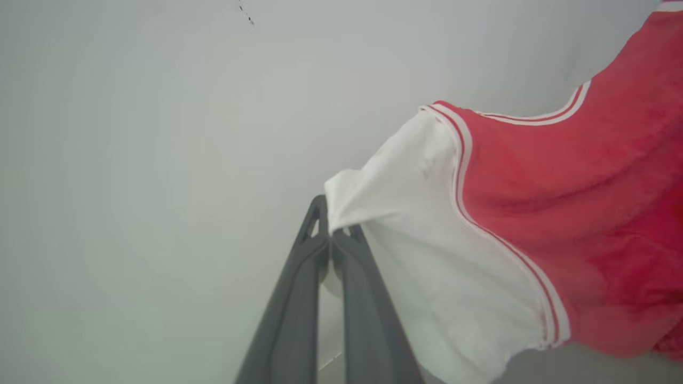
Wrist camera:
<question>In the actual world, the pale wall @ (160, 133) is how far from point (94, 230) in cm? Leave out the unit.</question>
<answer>17.9</answer>
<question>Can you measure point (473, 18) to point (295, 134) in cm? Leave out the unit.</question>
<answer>34.7</answer>
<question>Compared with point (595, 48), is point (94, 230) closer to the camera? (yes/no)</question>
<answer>Yes</answer>
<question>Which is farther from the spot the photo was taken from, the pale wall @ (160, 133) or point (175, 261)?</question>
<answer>point (175, 261)</answer>
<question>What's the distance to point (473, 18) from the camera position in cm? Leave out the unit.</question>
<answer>41.7</answer>
